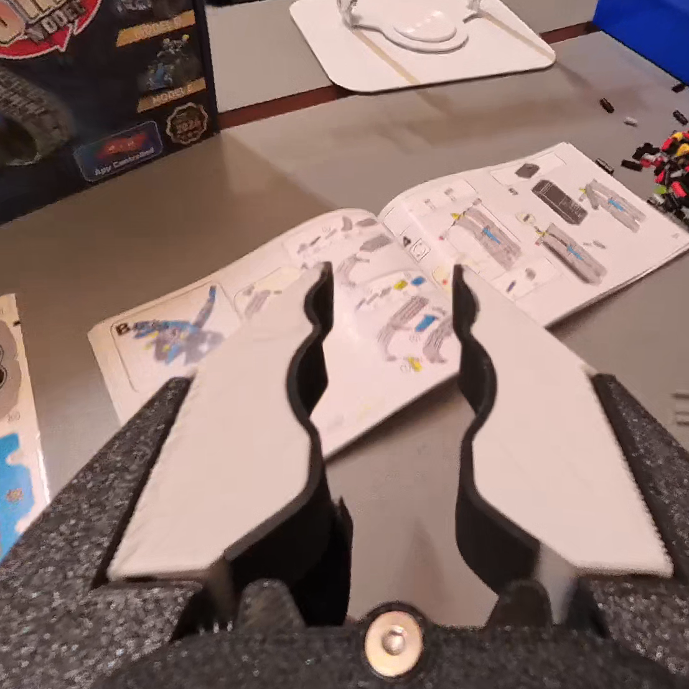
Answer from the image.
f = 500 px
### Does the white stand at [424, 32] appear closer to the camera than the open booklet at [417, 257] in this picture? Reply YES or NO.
NO.

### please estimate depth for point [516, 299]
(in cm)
Point [516, 299] sits about 28 cm away.

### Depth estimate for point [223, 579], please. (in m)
It's roughly 0.07 m from the lens.

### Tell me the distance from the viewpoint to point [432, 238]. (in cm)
Its depth is about 30 cm.

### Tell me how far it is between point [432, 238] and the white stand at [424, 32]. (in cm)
Close to 27 cm.

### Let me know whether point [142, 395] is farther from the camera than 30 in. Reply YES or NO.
NO.

